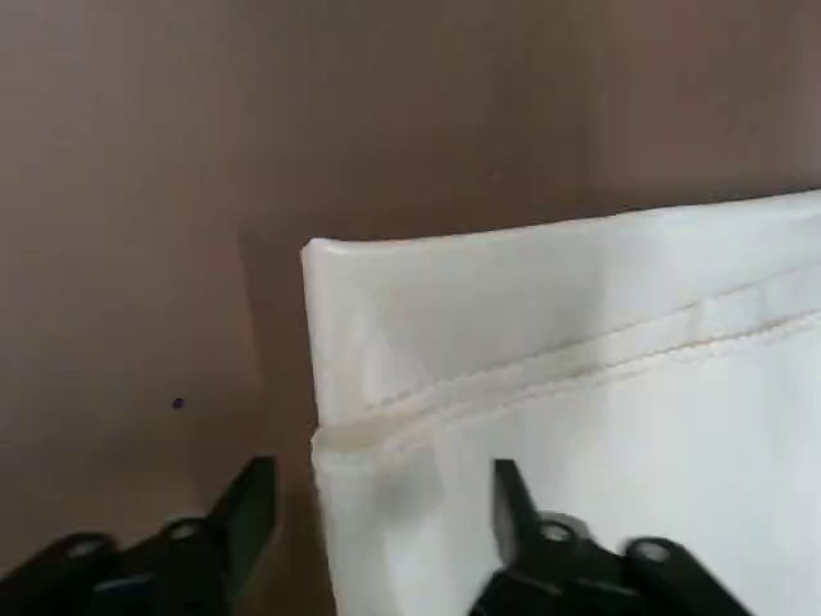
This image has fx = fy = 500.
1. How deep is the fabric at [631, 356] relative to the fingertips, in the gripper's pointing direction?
6.0 cm
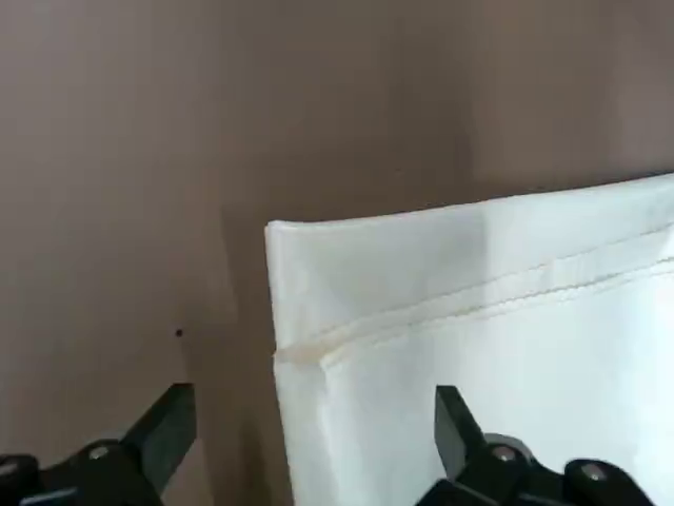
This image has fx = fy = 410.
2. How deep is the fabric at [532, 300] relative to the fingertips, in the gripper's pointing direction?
9.1 cm
